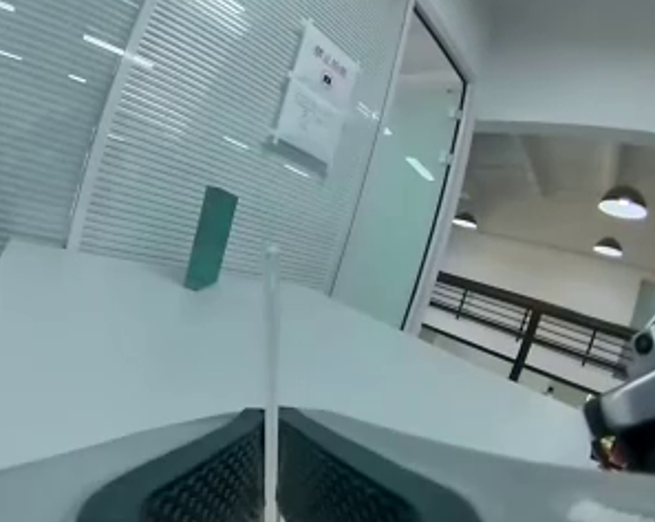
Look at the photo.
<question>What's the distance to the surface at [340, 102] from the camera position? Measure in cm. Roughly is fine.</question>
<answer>About 129 centimetres.</answer>
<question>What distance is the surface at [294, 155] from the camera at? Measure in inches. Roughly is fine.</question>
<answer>About 47 inches.</answer>
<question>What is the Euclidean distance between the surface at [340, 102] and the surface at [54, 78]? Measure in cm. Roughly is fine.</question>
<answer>About 103 centimetres.</answer>
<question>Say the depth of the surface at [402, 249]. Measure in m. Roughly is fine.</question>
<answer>About 2.01 metres.</answer>
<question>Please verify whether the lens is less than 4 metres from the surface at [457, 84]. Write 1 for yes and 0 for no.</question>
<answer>1</answer>
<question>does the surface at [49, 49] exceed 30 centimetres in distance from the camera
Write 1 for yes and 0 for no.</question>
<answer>1</answer>
